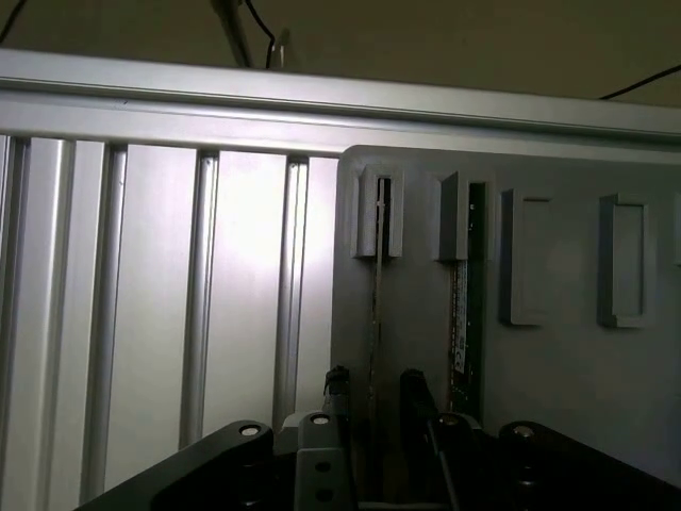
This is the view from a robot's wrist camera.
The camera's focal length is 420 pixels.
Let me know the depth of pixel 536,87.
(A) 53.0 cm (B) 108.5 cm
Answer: B
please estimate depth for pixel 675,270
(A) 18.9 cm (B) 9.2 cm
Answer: A
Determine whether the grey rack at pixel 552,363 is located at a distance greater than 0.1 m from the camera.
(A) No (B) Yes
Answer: B
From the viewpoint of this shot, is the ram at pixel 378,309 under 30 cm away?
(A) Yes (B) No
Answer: A
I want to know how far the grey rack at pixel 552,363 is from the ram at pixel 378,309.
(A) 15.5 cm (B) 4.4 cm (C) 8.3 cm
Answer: C
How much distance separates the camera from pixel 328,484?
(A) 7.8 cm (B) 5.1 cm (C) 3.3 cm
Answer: A
